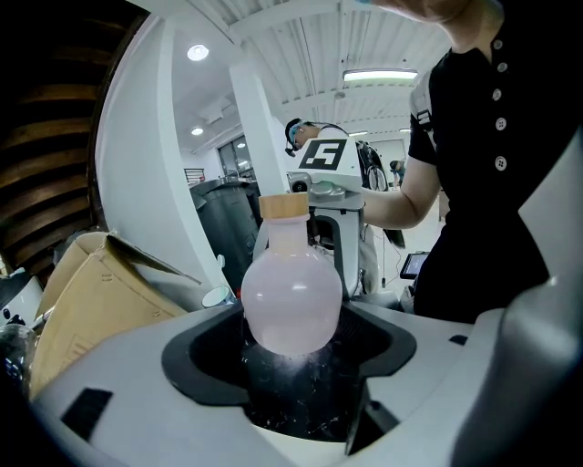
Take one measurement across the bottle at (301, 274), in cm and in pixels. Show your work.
Real size ≈ 5.3 cm
Edge pixels: (245, 274), (338, 274)
Size in pixels = 338 − 245 = 93 px
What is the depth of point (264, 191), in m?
1.262
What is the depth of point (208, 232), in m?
0.781
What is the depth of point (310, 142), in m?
0.171
